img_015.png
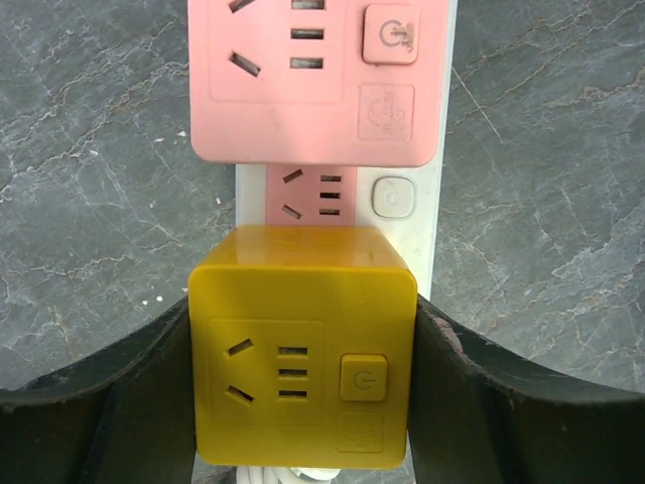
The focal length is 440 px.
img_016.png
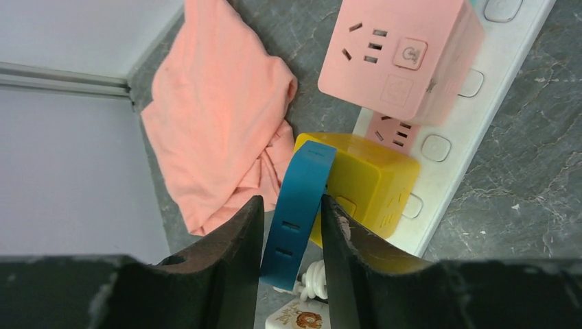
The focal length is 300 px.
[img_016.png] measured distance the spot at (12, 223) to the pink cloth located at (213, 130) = 32 cm.
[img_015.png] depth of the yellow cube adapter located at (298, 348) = 11 cm.
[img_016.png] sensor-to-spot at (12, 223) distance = 40 cm.
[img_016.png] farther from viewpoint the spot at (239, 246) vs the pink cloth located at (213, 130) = The pink cloth located at (213, 130).
